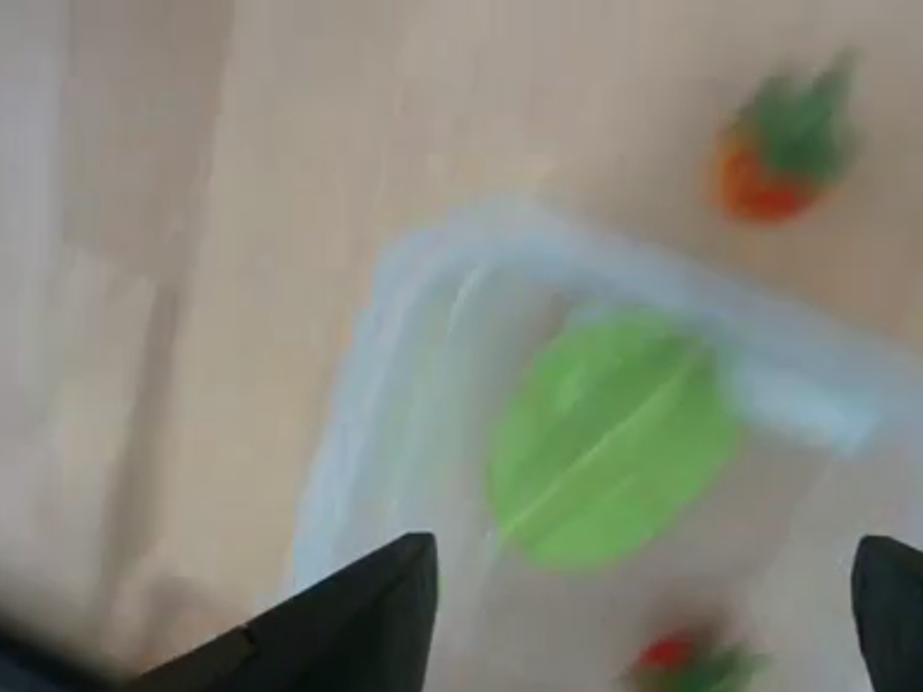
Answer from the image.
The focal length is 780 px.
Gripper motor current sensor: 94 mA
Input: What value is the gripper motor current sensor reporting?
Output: 94 mA
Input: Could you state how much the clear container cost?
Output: The price of the container cannot be determined from the photo.
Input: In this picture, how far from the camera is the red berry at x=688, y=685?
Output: 245 mm
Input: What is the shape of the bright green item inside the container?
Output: Oval, like a leaf
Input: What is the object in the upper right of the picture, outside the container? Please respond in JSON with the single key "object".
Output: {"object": "small orange-red toy fruit or vegetable with green leaves on top"}
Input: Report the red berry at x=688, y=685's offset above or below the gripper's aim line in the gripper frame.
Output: 101 mm down
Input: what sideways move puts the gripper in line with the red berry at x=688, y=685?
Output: 27 mm right
